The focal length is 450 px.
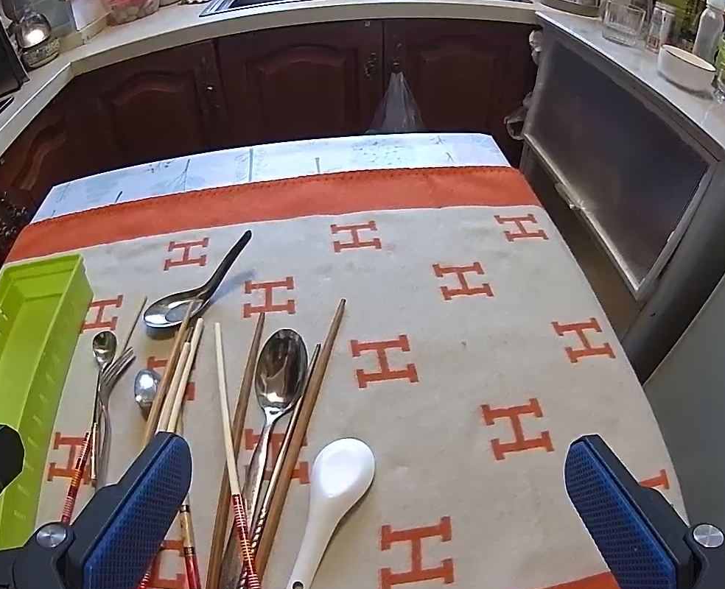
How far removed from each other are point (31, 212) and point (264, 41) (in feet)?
1.958

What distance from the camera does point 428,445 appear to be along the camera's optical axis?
30.4cm

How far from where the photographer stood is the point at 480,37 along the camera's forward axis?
90.4 centimetres

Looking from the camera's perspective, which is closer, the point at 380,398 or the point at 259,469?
the point at 259,469

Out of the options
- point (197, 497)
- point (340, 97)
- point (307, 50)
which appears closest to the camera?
point (197, 497)

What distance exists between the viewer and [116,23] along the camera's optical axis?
3.246 feet

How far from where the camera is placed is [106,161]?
98.8 centimetres

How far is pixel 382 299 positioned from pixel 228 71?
30.57 inches

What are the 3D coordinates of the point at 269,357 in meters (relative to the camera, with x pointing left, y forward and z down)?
(0.070, 0.332, 0.047)

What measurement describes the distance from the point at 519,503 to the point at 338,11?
945 millimetres

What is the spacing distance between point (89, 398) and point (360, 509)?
24.8 cm

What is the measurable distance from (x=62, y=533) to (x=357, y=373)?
287mm

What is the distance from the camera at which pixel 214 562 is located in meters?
0.243

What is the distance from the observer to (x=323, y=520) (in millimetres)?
255

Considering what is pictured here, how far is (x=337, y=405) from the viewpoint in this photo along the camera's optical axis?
1.074 feet

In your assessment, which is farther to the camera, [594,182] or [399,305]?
[594,182]

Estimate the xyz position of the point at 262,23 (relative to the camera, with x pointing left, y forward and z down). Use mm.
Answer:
(216, 822, -579)

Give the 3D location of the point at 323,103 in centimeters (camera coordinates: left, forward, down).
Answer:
(9.3, 99.2, -44.9)

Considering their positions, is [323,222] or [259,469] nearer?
[259,469]

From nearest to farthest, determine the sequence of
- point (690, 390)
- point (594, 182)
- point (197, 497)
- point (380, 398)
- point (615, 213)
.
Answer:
point (197, 497) < point (380, 398) < point (690, 390) < point (615, 213) < point (594, 182)

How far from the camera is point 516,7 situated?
2.771 feet

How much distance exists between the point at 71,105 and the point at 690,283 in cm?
129.4

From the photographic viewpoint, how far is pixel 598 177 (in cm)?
77.5
